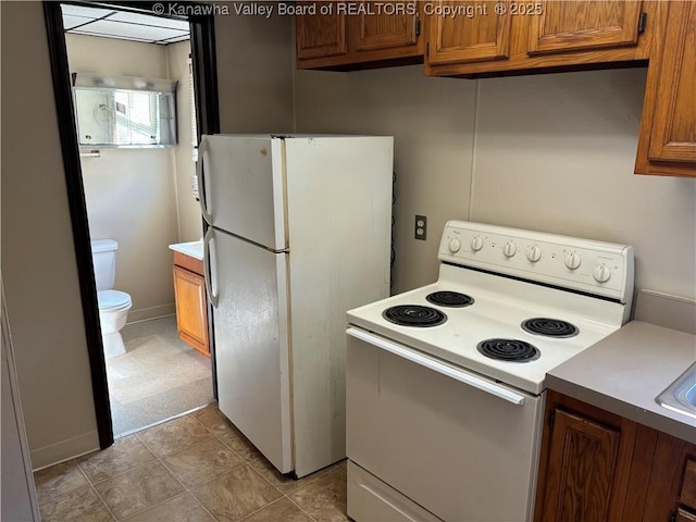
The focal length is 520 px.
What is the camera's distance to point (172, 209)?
4.18 metres

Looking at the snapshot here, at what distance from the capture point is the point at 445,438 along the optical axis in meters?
1.60

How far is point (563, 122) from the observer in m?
1.84

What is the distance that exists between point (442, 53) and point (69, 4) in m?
1.54

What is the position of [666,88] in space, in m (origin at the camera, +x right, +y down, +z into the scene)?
(0.80, -0.43, 1.31)

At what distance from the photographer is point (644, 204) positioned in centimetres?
169

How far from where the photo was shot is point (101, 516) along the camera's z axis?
210 centimetres

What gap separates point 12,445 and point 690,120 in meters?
2.16

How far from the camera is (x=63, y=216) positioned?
2.23 m

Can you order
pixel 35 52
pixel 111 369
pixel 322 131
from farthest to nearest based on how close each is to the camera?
pixel 111 369 > pixel 322 131 > pixel 35 52

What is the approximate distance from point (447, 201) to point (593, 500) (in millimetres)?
1291

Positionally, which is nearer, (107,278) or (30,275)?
(30,275)

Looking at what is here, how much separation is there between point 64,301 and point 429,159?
1732 mm

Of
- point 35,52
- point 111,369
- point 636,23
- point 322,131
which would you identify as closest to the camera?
point 636,23

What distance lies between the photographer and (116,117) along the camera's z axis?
3.72m

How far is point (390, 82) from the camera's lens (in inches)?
94.7

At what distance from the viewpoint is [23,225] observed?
2135 mm

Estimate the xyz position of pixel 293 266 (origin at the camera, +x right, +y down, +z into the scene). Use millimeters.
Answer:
(-217, 24, 2059)

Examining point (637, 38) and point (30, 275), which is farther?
point (30, 275)

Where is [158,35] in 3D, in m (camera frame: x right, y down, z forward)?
(-1.27, -1.51, 3.48)

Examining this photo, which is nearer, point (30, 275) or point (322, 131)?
point (30, 275)

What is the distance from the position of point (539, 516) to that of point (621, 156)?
115cm

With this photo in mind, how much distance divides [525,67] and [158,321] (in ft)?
11.5
